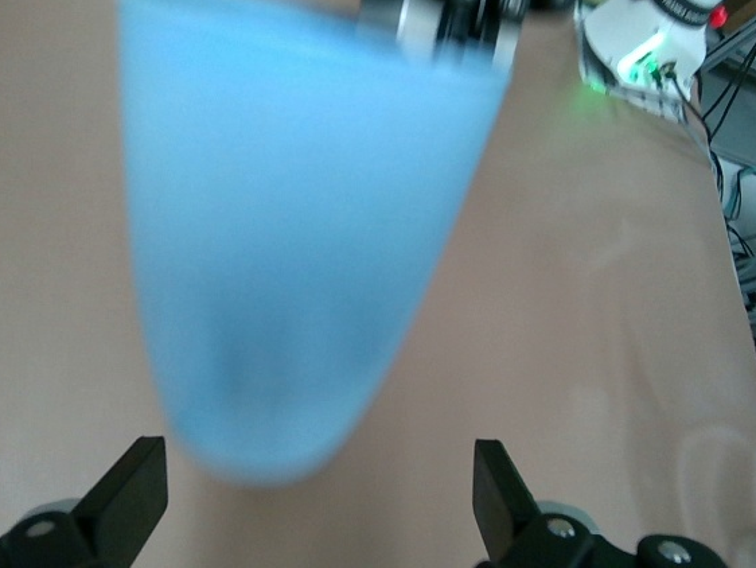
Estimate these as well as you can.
**Question:** how much do we shift the wrist sideways to center the fingers on the cup near <297, 232>
**Answer:** 1.3 cm left.

**Question:** Tell me how much farther the gripper must advance to line up with the cup near <297, 232>.
**Answer:** 5.2 cm.

